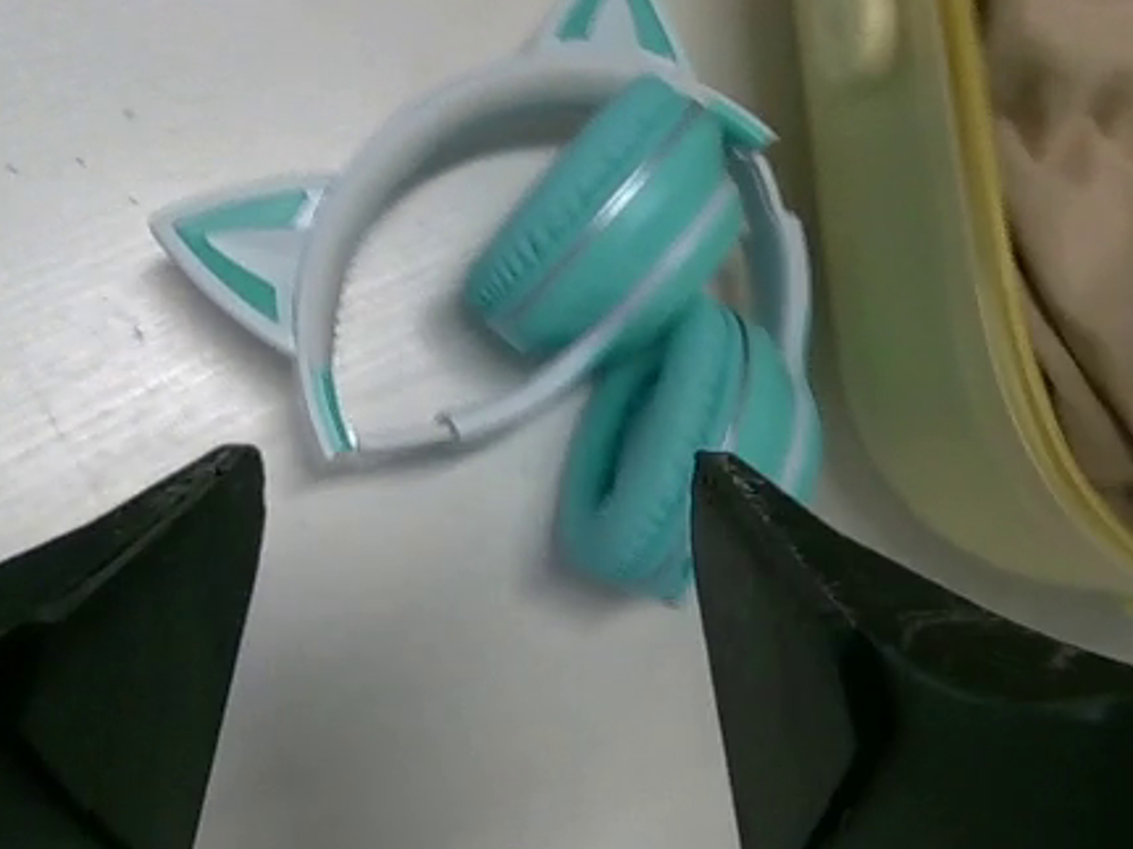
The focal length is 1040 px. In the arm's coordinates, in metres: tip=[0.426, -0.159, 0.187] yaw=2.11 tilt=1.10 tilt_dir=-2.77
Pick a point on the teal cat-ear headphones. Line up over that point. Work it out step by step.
Teal cat-ear headphones: pixel (590, 282)
Spot straight below the gripper: (311, 514)
Offset right in the picture ≈ 0.063 m
Offset up in the picture ≈ 0.060 m
Picture right, in the arm's axes = (cos(yaw), sin(yaw)) = (cos(2.11), sin(2.11)) = (-0.513, 0.858)
Picture up, in the arm's axes = (-sin(yaw), cos(yaw)) = (-0.858, -0.513)
Move = offset right * picture right + offset up * picture up = 0.063 * (-0.513, 0.858) + 0.060 * (-0.858, -0.513) = (-0.084, 0.023) m
Target = tip + move = (0.426, -0.159) + (-0.084, 0.023) = (0.342, -0.136) m
Distance to move = sqrt((-0.084)^2 + 0.023^2) = 0.087 m
Lined up to begin with (within 0.02 m)? 0.087 >= 0.02, so no
